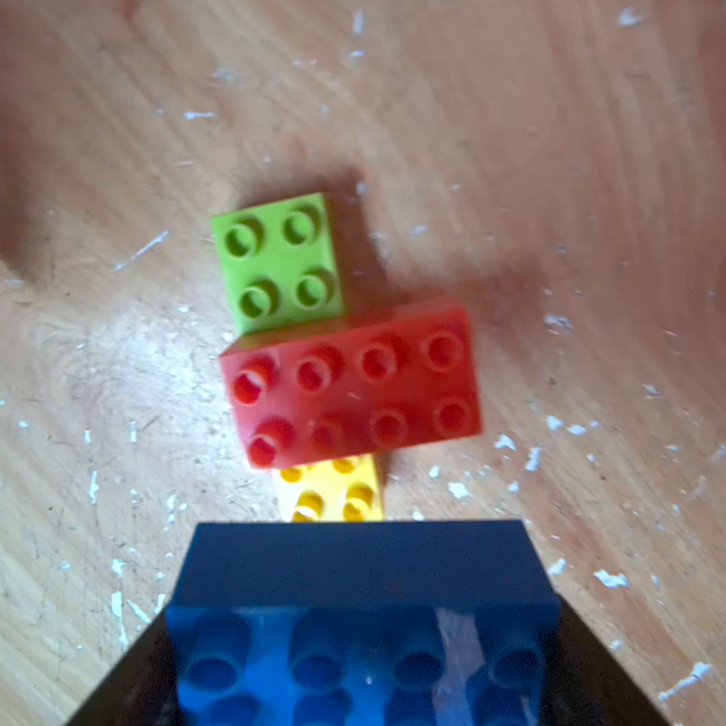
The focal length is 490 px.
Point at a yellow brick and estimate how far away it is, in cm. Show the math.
Position in the image: (334, 489)
Edges: (278, 502), (379, 486)
Apparent span = sqrt((379 - 278)^2 + (502 - 486)^2) = 102 px
Real span ≈ 3.2 cm
Distance = focal length * real span / apparent span = 490 * 3.2 / 102 = 15.4 cm
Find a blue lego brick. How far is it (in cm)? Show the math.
Position in the image: (436, 611)
Edges: (172, 644), (551, 638)
Apparent span = sqrt((551 - 172)^2 + (644 - 638)^2) = 379 px
Real span ≈ 5.9 cm
Distance = focal length * real span / apparent span = 490 * 5.9 / 379 = 7.6 cm
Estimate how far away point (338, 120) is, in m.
0.146
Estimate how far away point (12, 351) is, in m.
0.169
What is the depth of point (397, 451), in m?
0.171
